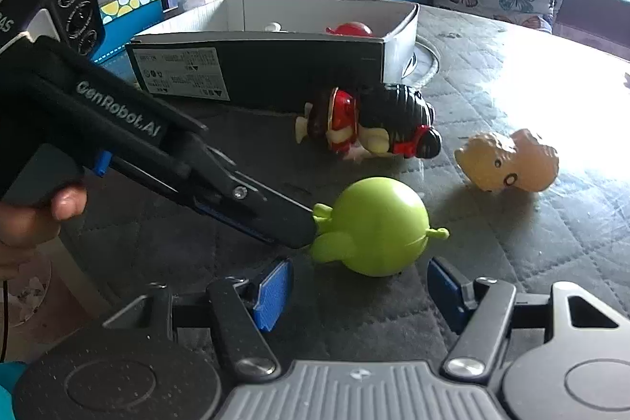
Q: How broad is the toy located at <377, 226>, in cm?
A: Somewhere near 5.8 centimeters.
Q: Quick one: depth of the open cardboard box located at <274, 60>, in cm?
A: The open cardboard box located at <274, 60> sits about 27.8 centimeters away.
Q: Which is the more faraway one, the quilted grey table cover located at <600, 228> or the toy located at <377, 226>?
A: The quilted grey table cover is the farther one.
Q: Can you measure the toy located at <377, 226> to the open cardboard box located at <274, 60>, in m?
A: It comes to 0.187 meters.
